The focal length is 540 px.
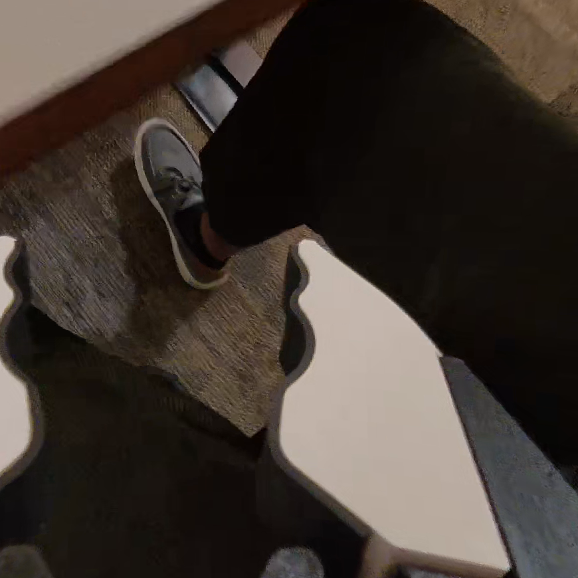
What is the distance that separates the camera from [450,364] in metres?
0.097

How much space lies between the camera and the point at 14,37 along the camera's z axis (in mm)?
138

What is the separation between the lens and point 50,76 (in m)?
0.139

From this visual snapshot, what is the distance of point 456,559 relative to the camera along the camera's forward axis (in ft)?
0.223

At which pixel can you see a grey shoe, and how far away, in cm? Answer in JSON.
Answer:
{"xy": [176, 199], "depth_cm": 85.0}

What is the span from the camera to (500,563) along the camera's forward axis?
0.069 m
